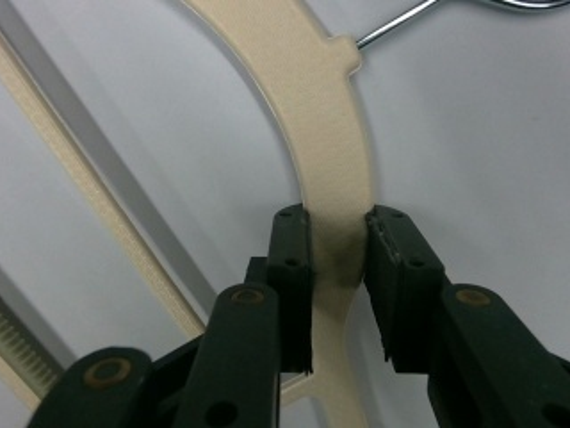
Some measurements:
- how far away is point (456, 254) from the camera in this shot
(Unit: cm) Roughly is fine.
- Approx. 11 centimetres.
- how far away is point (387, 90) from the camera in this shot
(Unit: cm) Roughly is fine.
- Approx. 10 centimetres.
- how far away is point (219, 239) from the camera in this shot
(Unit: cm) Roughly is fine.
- Approx. 11 centimetres.
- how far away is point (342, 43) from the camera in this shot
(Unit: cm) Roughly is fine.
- Approx. 8 centimetres.
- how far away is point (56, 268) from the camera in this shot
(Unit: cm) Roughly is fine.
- Approx. 12 centimetres.
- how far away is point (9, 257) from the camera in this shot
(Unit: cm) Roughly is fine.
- Approx. 12 centimetres.
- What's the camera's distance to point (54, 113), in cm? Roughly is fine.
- Approx. 10 centimetres.
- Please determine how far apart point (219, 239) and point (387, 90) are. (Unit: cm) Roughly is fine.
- Approx. 6 centimetres.
